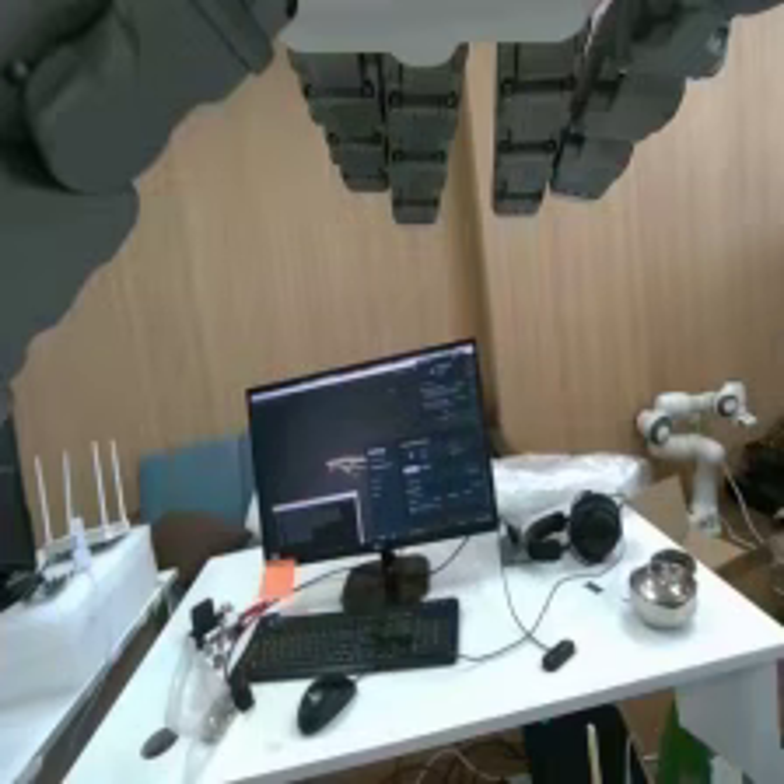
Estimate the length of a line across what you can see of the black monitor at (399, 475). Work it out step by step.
Actual span ~ 52.1 cm
Edges: (261, 492), (487, 465)
Apparent span = sqrt((487 - 261)**2 + (492 - 465)**2) = 228 px
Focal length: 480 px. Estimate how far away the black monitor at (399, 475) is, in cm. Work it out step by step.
Distance from the camera = focal length * actual span / apparent span = 480 * 52.1 / 228 = 109.7 cm
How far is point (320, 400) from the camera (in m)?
1.11
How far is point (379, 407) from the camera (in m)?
1.09
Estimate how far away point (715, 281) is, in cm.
278.1
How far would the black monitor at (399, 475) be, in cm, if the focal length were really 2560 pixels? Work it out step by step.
Distance from the camera = focal length * actual span / apparent span = 2560 * 52.1 / 228 = 585.0 cm
